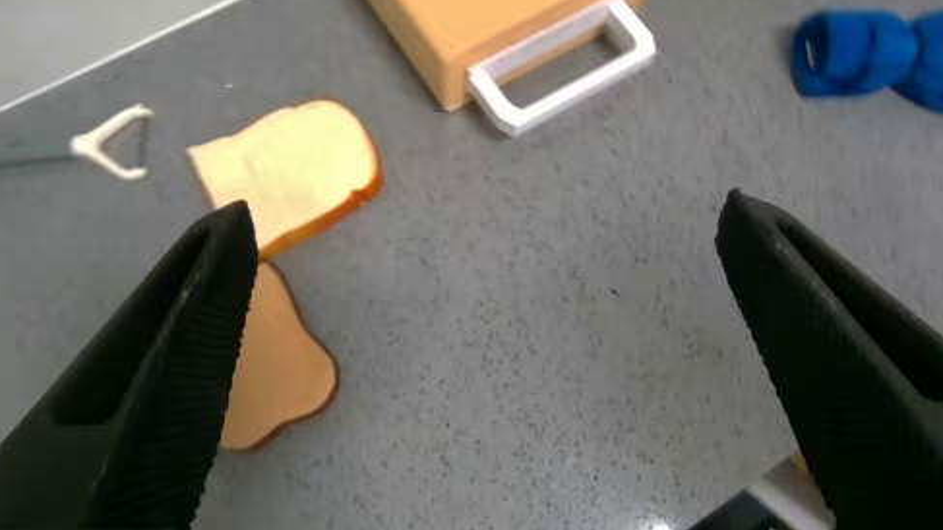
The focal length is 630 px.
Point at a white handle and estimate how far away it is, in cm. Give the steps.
Location: (610, 14)
Opposite edges: (544, 31), (581, 99)
Size in the image = sqrt((581 - 544)**2 + (99 - 31)**2) = 77 px
Real size ~ 6.3 cm
Depth = focal length * real size / size in the image = 630 * 6.3 / 77 = 51.5 cm
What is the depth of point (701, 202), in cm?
49.4
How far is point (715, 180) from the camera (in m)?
0.500
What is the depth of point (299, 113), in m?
0.502
